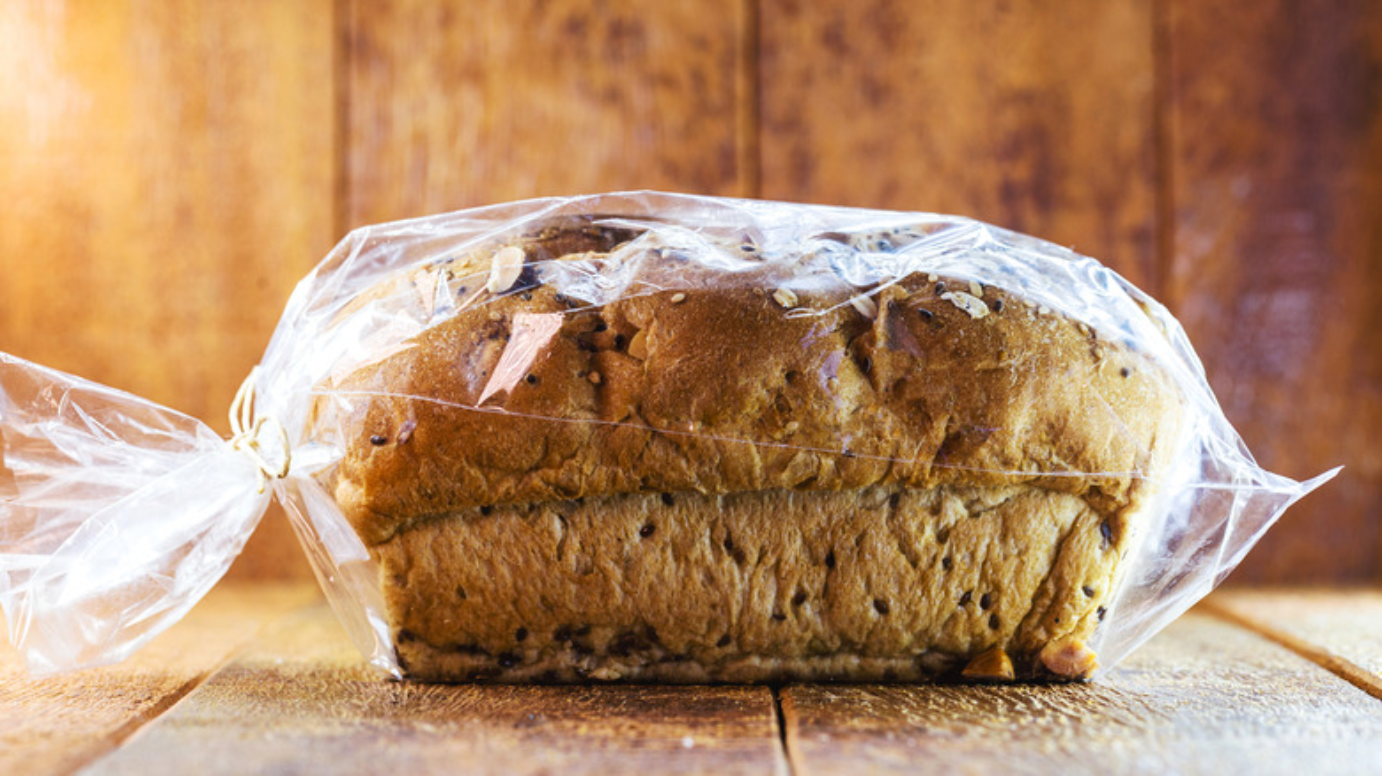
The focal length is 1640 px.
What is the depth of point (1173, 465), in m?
0.409
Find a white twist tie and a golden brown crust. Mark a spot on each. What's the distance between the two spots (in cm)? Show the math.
White twist tie: at (256, 434), depth ≈ 40.8 cm
Golden brown crust: at (755, 456), depth ≈ 39.0 cm
Difference in the image plane ≈ 12.4 cm
Depth difference = 40.8 - 39.0 = 1.8 cm
Distance = sqrt(difference in the image plane^2 + depth difference^2) = sqrt(12.4^2 + 1.8^2) = 12.5 cm
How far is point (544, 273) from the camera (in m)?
0.405
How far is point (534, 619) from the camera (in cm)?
40.6
